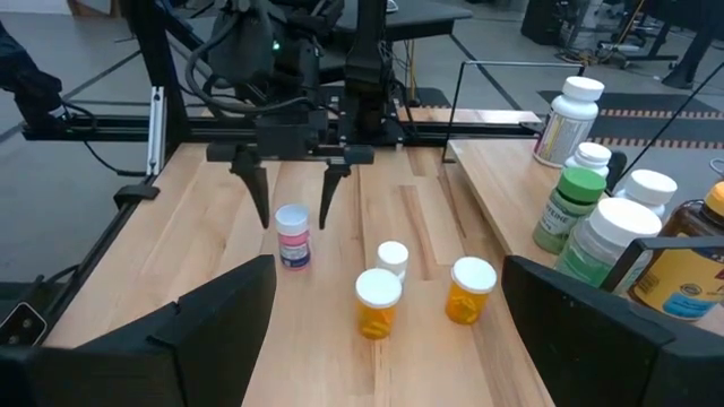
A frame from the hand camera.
[request] If someone at the camera is told to take the rightmost of the two, which do they pick, the green bottle at <582, 184> or the white-capped orange medicine bottle at <473, 275>?
[reply] The green bottle
[request] Sweeping the gripper from the image's left edge toward its right edge, which object does it meet first, the green bottle at <582, 184> or the white-capped orange medicine bottle at <473, 275>?
[reply] The white-capped orange medicine bottle
[request] If the image is revealed gradually from the bottom up, which of the small white bottle at <592, 156> or the white-capped orange medicine bottle at <473, 275> appears first?
[reply] The white-capped orange medicine bottle
[request] Which of the white-capped orange medicine bottle at <473, 275> or the green bottle at <582, 184> would a wiper moving downward from the image's top border reach sooner?
[reply] The green bottle
